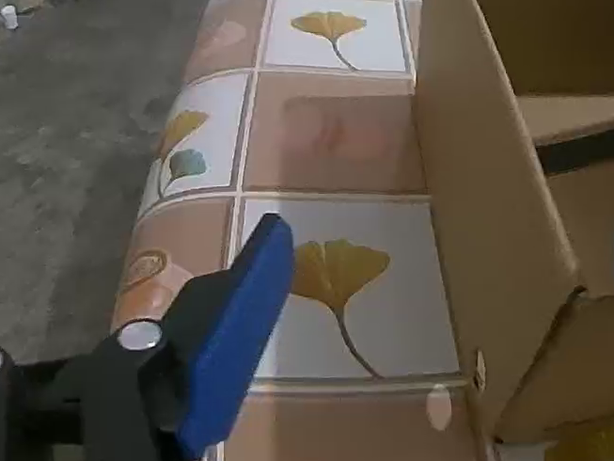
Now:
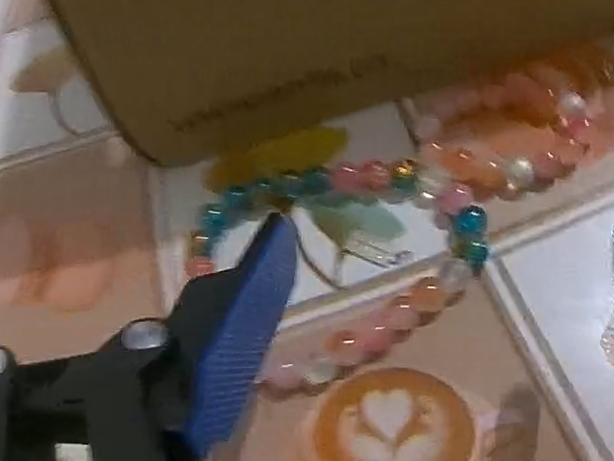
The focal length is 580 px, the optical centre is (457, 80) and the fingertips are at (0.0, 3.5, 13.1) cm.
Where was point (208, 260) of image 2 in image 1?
out of view
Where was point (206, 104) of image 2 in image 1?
[581, 413]
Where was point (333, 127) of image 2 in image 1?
out of view
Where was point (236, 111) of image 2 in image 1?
[599, 416]
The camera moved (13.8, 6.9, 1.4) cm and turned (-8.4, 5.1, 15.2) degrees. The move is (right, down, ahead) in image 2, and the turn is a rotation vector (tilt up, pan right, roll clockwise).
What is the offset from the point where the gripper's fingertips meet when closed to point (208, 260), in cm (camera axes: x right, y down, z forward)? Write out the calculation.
Match in image 1: out of view, so can't triangulate
Depth ≈ 16.6 cm
Right of the camera ≈ -7.9 cm
Down from the camera ≈ 5.7 cm
From the fingertips = (right, down, depth) - fingertips = (-7.9, 5.7, 16.6) - (0.0, 3.5, 13.1) = (-7.9, 2.2, 3.5) cm
Between the fingers? no
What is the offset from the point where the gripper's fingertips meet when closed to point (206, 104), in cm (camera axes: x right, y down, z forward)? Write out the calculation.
Match in image 1: (581, 413)
Lens distortion: too large to triangulate
Depth ≈ 18.5 cm
Right of the camera ≈ -8.6 cm
Down from the camera ≈ 0.8 cm
From the fingertips = (right, down, depth) - fingertips = (-8.6, 0.8, 18.5) - (0.0, 3.5, 13.1) = (-8.6, -2.7, 5.4) cm
Between the fingers? no
